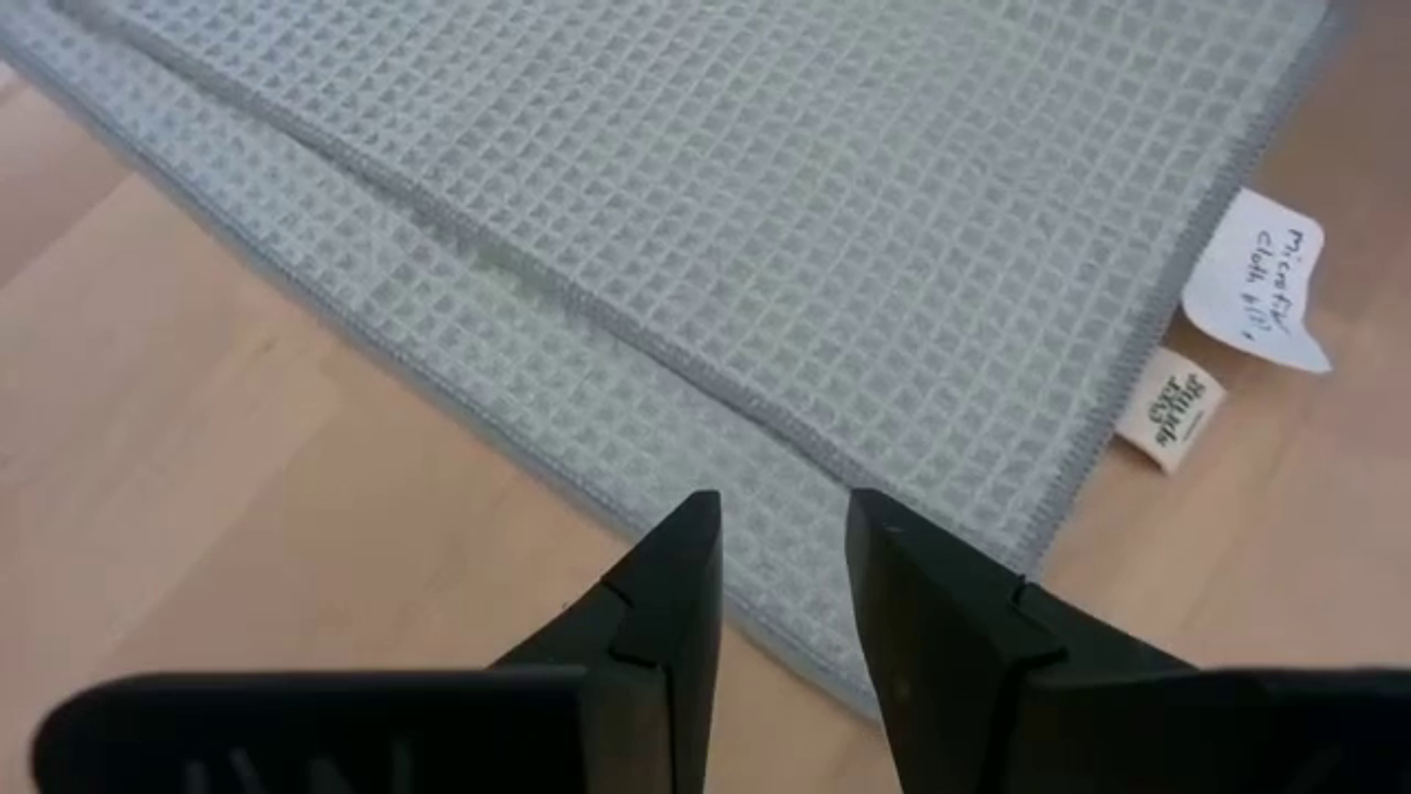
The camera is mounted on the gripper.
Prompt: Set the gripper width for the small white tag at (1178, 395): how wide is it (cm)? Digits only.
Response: 1.8

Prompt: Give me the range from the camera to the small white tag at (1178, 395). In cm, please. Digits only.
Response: 17.3

